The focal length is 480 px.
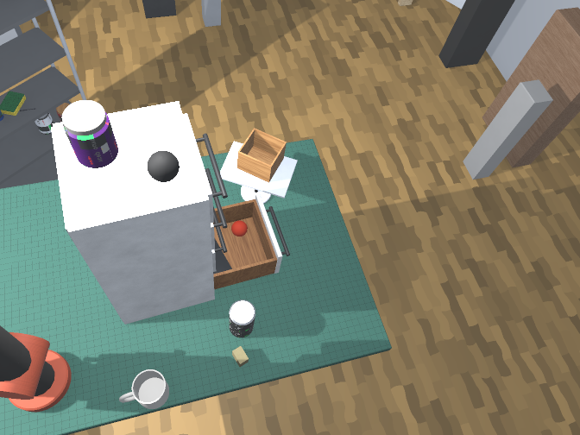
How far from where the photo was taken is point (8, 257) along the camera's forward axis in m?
1.316

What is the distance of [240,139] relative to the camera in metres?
2.687

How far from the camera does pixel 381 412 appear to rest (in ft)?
6.766

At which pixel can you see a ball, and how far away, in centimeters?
[163,166], 83.3 centimeters

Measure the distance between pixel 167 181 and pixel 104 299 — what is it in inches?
23.21

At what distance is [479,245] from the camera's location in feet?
8.291

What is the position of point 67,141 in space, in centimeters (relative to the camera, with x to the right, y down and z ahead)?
(-42.0, -14.4, 89.7)

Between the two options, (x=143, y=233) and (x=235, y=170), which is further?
(x=235, y=170)

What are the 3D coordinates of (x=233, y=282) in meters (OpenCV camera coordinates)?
(-0.157, 0.180, 1.330)

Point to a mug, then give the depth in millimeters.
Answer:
(148,389), 1190 millimeters

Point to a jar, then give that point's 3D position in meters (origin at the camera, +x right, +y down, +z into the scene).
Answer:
(90,134), at (-0.333, -0.139, 0.793)

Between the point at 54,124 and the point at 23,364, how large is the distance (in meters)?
0.491

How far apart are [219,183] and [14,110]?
1.525 m

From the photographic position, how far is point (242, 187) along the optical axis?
1508mm

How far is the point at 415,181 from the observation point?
2682mm

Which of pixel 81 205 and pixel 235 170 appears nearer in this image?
pixel 81 205

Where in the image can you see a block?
(240, 356)

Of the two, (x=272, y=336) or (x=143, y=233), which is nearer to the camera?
(x=143, y=233)

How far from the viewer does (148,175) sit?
2.887 ft

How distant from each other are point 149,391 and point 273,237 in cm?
49.8

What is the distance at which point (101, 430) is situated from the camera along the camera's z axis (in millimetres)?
1898
